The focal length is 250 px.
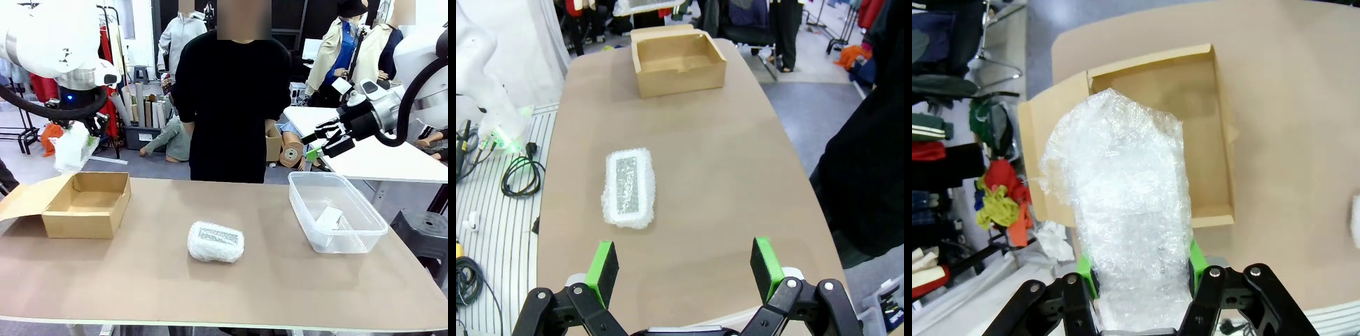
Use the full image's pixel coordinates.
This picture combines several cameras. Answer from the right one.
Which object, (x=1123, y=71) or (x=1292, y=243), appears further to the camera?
(x=1292, y=243)

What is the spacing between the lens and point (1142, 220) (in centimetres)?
11.3

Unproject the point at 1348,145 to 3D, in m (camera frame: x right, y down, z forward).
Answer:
(0.359, -0.046, 0.328)

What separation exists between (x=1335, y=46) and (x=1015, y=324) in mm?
525

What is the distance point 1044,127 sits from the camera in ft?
1.399

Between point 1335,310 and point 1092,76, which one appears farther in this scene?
point 1335,310

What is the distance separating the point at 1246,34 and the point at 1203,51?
13.2 centimetres

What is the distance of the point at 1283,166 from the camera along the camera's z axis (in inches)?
14.63

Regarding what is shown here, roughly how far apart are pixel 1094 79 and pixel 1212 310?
349mm

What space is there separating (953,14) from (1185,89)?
186.3cm

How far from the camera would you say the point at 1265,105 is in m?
0.365

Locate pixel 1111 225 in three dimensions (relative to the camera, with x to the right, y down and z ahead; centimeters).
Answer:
(-1.2, 2.4, 11.4)

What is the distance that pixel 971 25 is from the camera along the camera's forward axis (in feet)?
3.827

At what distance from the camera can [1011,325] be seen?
0.249ft

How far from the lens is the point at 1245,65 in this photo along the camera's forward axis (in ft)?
1.191

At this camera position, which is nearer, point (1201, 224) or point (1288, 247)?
point (1201, 224)

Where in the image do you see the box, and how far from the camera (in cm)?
(1220, 147), 39.8 cm

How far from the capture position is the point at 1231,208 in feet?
1.215
